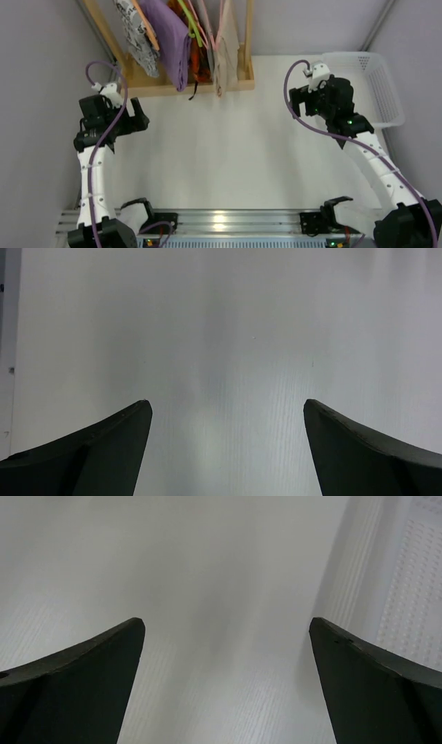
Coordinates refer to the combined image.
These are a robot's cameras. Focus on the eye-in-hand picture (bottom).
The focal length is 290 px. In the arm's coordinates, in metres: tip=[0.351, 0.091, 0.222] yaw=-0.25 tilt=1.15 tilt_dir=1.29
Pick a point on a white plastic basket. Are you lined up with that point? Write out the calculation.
White plastic basket: at (437, 555)
Going straight down, the gripper lands at: (213, 649)
Offset right in the picture ≈ 0.314 m
Offset up in the picture ≈ 0.133 m
Picture right, in the arm's axes = (cos(yaw), sin(yaw)) = (cos(-0.25), sin(-0.25)) = (0.969, -0.247)
Picture up, in the arm's axes = (-sin(yaw), cos(yaw)) = (0.247, 0.969)
Move = offset right × picture right + offset up × picture up = 0.314 × (0.969, -0.247) + 0.133 × (0.247, 0.969) = (0.337, 0.051) m
Goal = tip + move = (0.351, 0.091) + (0.337, 0.051) = (0.688, 0.142) m
Length of the move = √(0.337² + 0.051²) = 0.341 m
Lined up (within 0.02 m)? 0.341 ≥ 0.02, so no
